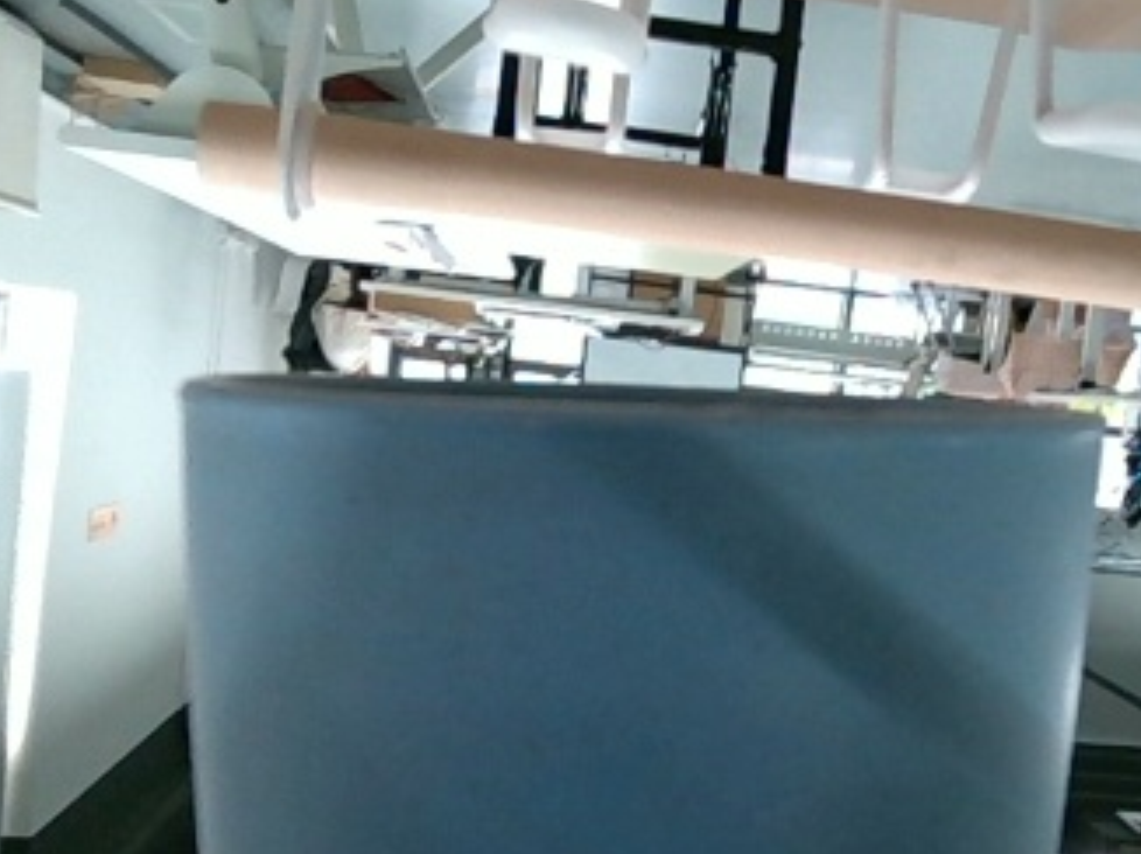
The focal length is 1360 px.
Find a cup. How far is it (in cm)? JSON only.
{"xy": [624, 834], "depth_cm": 9.2}
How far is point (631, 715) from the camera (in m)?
0.091
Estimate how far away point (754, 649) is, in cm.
9.2
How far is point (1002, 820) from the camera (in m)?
0.104
